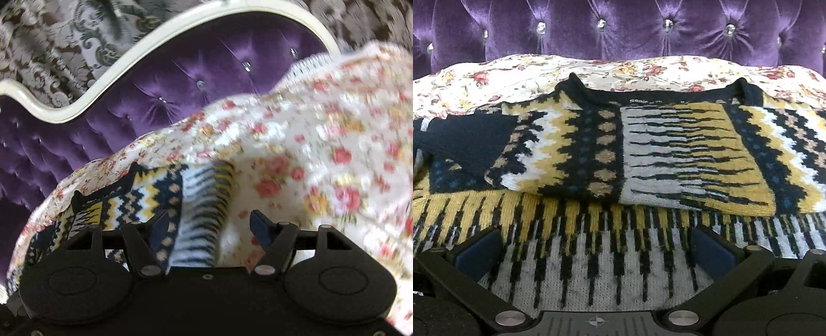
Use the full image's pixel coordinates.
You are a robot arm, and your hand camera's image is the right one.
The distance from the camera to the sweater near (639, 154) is 7 inches.
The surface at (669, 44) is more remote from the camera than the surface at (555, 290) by 11 inches.
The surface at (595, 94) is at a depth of 10 inches.
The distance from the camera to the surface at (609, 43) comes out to 15 inches.
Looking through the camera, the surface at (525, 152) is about 7 inches away.
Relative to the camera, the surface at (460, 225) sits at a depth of 5 inches.
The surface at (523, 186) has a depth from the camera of 6 inches.
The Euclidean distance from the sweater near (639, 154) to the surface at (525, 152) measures 3 inches.
